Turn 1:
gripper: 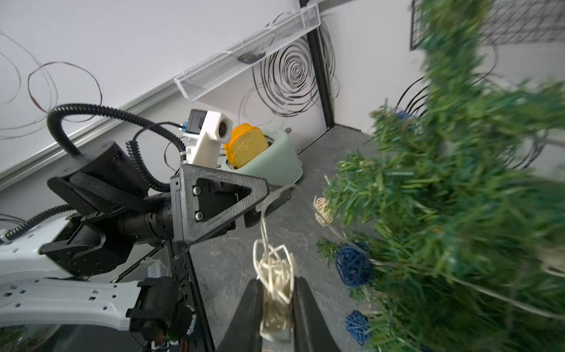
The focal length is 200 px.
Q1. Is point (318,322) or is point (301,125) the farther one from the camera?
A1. I think point (301,125).

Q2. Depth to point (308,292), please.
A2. That's 8 centimetres.

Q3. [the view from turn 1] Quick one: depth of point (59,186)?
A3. The depth is 20 centimetres.

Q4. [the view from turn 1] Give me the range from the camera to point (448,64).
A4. 10 centimetres.

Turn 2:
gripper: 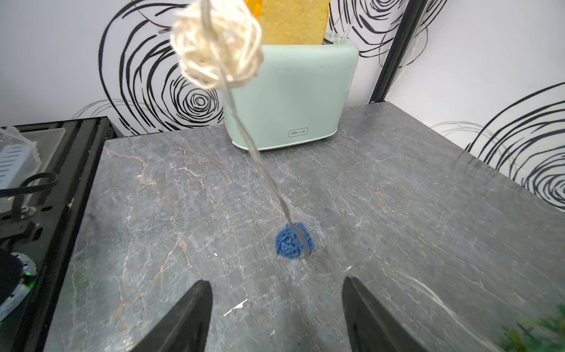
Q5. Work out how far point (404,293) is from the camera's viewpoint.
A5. Estimated at 22 centimetres.

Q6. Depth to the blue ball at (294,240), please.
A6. 25 centimetres from the camera.

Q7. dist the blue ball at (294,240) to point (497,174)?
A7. Somewhere around 45 centimetres.

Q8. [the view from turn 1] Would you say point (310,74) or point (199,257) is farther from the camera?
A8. It would be point (310,74).

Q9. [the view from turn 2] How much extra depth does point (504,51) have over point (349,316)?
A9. Point (504,51) is farther by 31 centimetres.

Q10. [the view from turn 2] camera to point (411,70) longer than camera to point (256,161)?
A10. yes

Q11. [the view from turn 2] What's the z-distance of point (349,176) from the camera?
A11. About 35 centimetres from the camera.

